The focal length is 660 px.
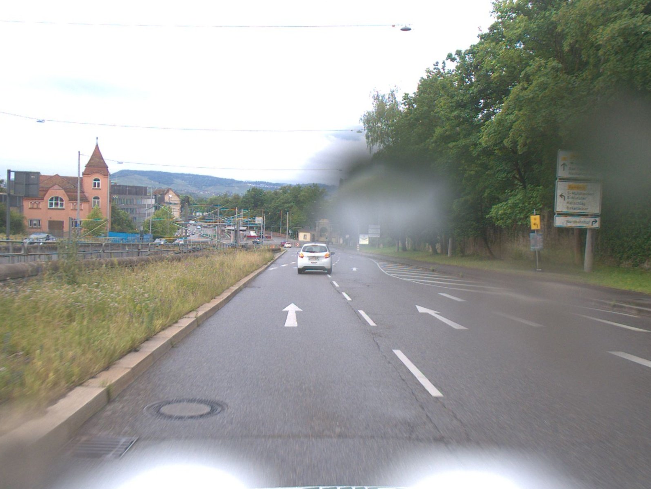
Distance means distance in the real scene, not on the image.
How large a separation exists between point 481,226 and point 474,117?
8.82m

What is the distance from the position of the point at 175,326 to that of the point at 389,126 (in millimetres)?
53842

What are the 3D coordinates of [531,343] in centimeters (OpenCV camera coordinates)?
(331, 151, 1068)

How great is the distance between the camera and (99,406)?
581cm

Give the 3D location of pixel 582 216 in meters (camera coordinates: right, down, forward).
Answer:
(11.61, -1.22, 29.94)

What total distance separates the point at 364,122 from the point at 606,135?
1702 inches

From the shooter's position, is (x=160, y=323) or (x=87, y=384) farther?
(x=160, y=323)

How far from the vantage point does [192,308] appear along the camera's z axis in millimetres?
12800

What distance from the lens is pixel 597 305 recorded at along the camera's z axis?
17.2m

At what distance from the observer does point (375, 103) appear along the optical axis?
231 feet

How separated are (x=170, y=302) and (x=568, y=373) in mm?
6282

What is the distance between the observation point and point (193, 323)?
36.7ft

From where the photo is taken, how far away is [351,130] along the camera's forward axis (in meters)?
56.7

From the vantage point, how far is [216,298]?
16.1 m

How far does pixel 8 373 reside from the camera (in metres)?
5.21

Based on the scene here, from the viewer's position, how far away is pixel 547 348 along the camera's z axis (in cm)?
982

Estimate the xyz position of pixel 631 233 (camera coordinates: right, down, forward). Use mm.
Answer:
(13951, -498, 30236)

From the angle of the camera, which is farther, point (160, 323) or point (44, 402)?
point (160, 323)

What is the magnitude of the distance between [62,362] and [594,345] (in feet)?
25.1

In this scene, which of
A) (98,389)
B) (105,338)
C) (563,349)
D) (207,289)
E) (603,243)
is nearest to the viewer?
(98,389)

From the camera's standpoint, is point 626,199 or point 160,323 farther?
point 626,199

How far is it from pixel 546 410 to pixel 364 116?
63.7 metres

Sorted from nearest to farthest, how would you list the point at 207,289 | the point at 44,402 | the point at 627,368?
the point at 44,402 → the point at 627,368 → the point at 207,289
